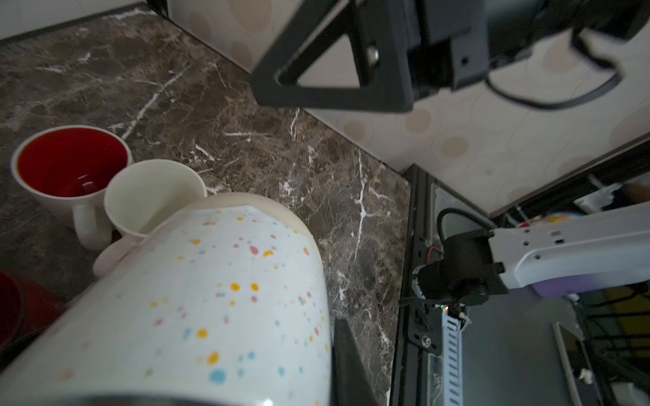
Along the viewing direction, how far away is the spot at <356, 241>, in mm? Its depth is about 415 millimetres.
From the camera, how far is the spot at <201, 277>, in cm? It's roughly 6.2 centimetres from the lens.
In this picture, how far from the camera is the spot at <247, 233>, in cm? About 7.8 centimetres from the camera.
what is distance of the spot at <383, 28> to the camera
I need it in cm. About 9.3 centimetres from the camera.
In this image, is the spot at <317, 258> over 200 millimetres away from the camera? no
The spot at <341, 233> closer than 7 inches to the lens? no
